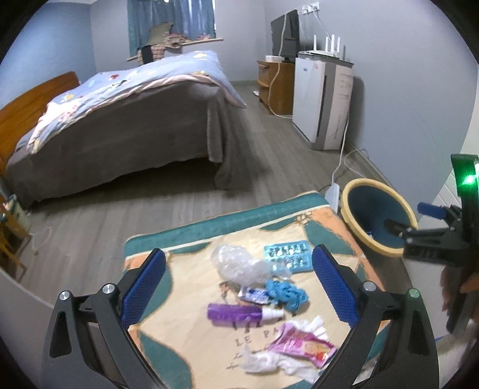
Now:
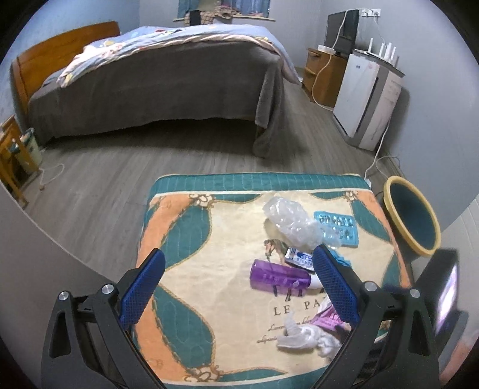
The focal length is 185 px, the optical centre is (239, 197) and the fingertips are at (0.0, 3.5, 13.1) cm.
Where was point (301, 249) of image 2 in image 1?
[253, 286]
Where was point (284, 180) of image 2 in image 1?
[232, 222]
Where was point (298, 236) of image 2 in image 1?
[243, 278]
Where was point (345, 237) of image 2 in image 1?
[298, 264]
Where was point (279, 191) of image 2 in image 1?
[228, 234]
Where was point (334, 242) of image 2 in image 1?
[284, 273]
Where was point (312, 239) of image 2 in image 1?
[259, 277]
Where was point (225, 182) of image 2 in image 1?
[180, 236]
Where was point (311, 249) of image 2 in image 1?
[263, 283]
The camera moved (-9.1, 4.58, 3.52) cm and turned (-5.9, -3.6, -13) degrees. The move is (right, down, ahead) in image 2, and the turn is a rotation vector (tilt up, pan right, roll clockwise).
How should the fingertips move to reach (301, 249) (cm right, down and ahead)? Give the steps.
Same point in image 1: (253, 286)
Lens distortion: too large to triangulate
Depth by eye ≈ 28.4 cm
Right of the camera ≈ 10.2 cm
Down from the camera ≈ 8.5 cm
From the fingertips = (right, down, depth) - fingertips = (10.2, 8.5, 28.4) - (0.0, 3.5, 13.1) = (10.2, 5.0, 15.3) cm
If I closed now, would that point be between the fingertips? no
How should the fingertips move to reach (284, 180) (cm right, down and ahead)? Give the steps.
Same point in image 1: (232, 222)
Lens distortion: small
Corrected for the turn = (232, 222) rotated by (5.9, 3.6, 13) degrees = (240, 202)
Parallax in x = 240 - 284 = -44 px
Pixels from centre = 240 - 239 = 1 px
Depth = (focal length · move right - pixels from centre · move ahead) / parallax = (185 · (-9.1) - 1 · 3.52) / (-44) = (-1683.5 - 3.52) / (-44) = -1687.02 / (-44) = 38.3 cm
Right of the camera = (x - centre x) · depth / focal length = (284 - 239) · 38.3 / 185 = 9.3 cm
Down from the camera = (y - centre y) · depth / focal length = (180 - 197) · 38.3 / 185 = -3.5 cm
From the fingertips = (right, down, depth) - fingertips = (9.3, -3.5, 38.3) - (0.0, 3.5, 13.1) = (9.3, -7.0, 25.2) cm
If I closed now, would that point be between the fingertips? no
